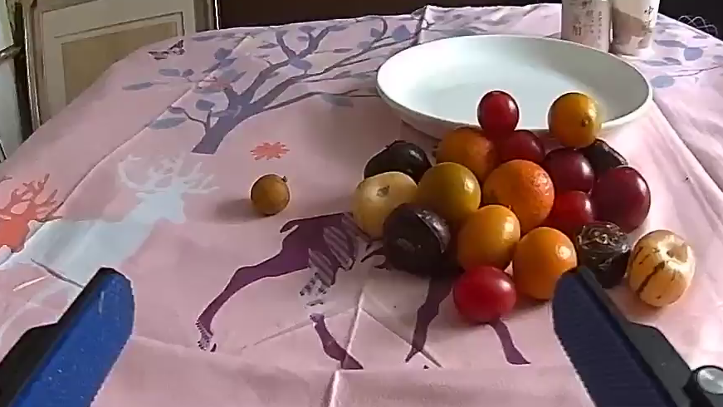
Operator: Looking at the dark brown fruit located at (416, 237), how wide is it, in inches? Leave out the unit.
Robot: 1.5
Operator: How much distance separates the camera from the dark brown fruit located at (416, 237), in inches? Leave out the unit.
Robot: 10.5
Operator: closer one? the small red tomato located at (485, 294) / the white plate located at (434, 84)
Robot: small red tomato
